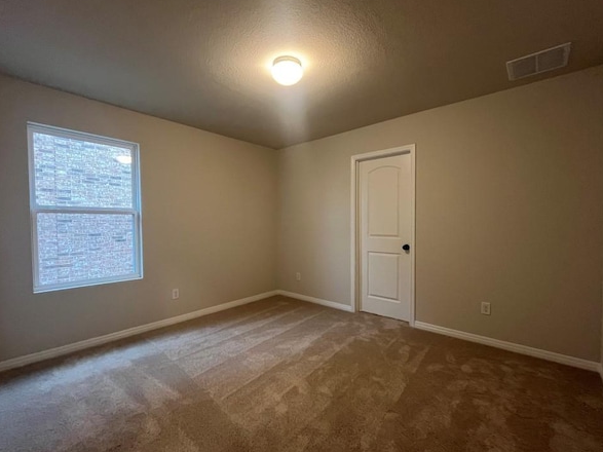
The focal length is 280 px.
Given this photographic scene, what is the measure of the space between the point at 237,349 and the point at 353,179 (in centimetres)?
252

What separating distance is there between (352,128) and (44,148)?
3.34 metres

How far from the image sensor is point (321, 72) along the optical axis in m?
2.34

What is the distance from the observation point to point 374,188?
3.64 m

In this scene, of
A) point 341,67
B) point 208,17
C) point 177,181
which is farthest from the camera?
point 177,181

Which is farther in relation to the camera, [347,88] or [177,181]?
[177,181]

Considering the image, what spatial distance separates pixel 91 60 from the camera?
2157mm

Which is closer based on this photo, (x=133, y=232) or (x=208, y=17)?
(x=208, y=17)

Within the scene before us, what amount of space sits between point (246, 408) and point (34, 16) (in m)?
2.79

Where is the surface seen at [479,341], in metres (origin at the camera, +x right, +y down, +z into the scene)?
(1.81, 1.18, 2.78)

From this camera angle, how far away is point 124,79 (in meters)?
2.44

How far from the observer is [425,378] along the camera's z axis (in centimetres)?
216

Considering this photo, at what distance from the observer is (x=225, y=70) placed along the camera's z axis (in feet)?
7.55

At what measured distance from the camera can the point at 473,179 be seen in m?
2.84

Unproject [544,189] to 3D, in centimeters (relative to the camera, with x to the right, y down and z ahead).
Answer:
(217, -32, 246)

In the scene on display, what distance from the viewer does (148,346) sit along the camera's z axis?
9.05 ft

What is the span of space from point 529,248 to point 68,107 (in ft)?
14.9

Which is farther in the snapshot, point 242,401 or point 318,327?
point 318,327

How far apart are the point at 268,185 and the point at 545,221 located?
3537 mm

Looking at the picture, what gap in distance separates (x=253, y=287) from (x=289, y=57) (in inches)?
129

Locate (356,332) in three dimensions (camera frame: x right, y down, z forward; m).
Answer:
(0.63, 1.20, 3.09)

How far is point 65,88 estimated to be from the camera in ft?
8.54

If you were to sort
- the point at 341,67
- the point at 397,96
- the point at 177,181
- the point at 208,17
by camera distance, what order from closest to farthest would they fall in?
the point at 208,17
the point at 341,67
the point at 397,96
the point at 177,181
